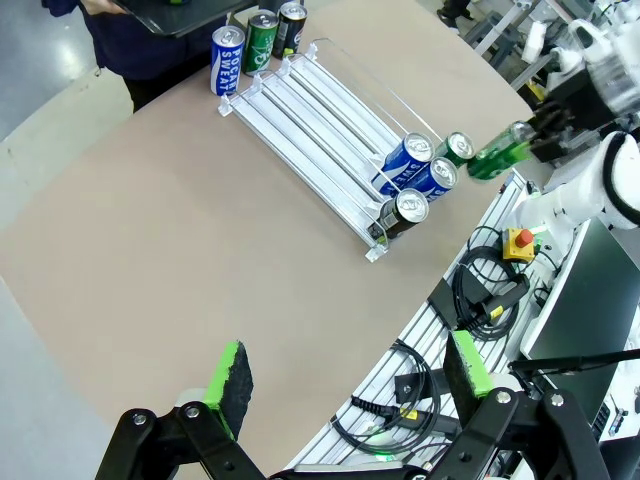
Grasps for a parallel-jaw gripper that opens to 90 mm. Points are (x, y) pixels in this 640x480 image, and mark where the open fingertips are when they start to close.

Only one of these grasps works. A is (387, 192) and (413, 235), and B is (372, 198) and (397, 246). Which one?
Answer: A

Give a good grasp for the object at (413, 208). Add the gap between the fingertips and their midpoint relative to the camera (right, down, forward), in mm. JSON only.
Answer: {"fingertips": [[397, 185], [407, 240]], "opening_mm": 87, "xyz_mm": [124, -46, 528]}

